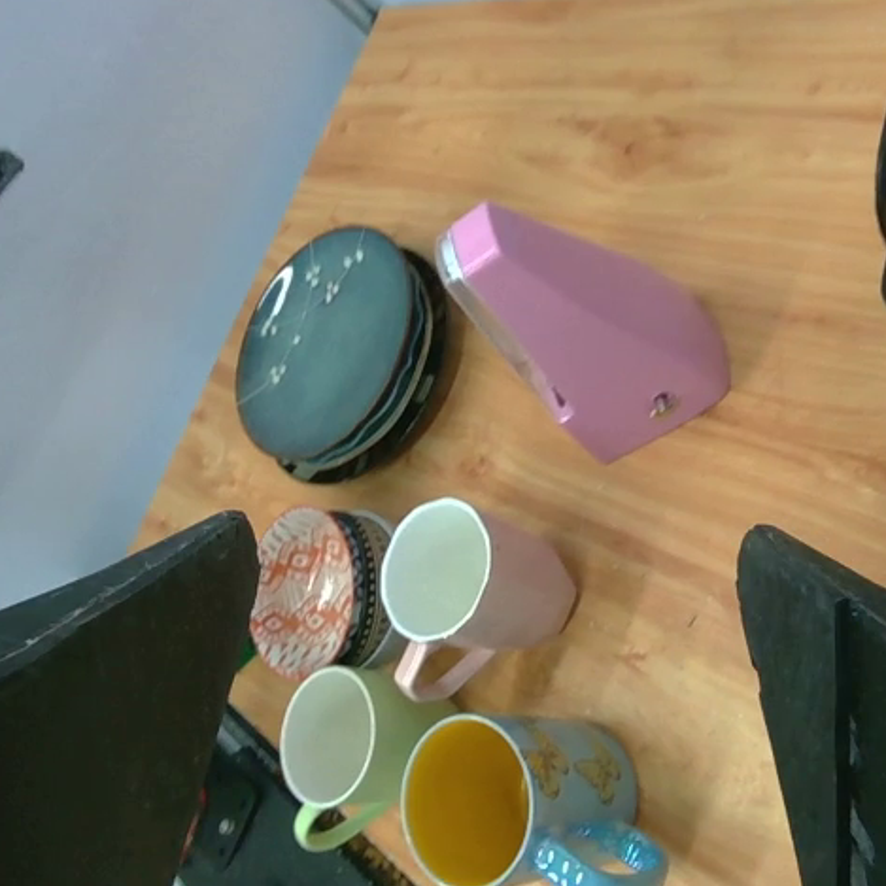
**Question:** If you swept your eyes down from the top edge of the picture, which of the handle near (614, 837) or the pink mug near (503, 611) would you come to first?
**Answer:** the pink mug

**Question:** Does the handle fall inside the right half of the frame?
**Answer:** yes

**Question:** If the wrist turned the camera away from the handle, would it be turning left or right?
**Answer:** left

